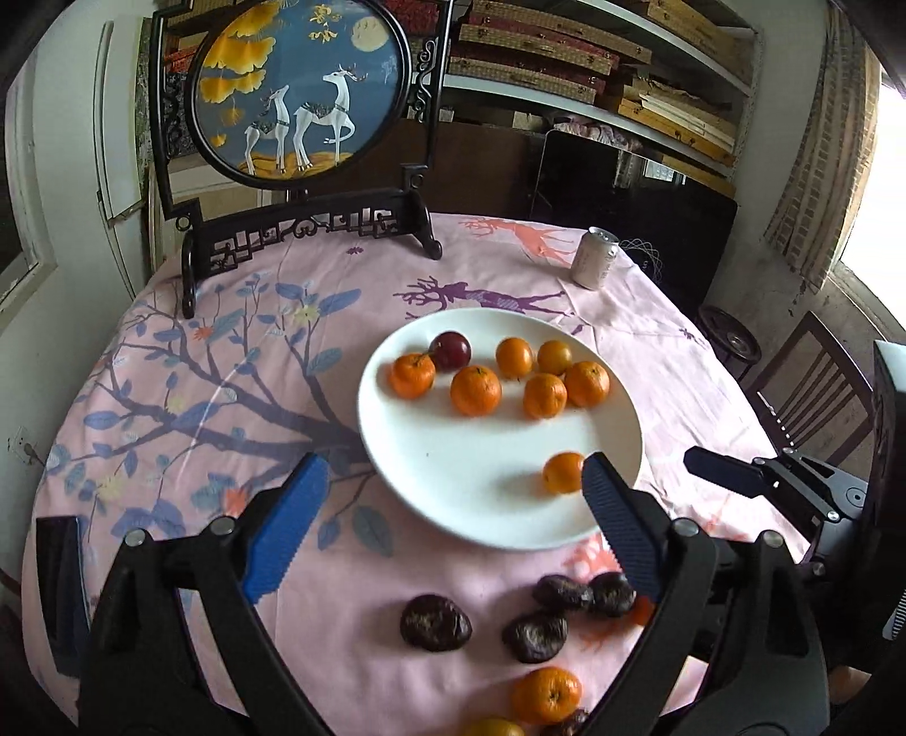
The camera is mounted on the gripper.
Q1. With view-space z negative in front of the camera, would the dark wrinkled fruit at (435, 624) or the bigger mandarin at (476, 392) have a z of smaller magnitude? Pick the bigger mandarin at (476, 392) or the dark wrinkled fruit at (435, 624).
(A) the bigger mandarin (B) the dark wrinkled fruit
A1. B

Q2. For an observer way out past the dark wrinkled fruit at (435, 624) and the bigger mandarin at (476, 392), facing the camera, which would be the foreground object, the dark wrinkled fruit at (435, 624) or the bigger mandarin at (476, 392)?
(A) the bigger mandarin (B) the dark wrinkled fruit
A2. A

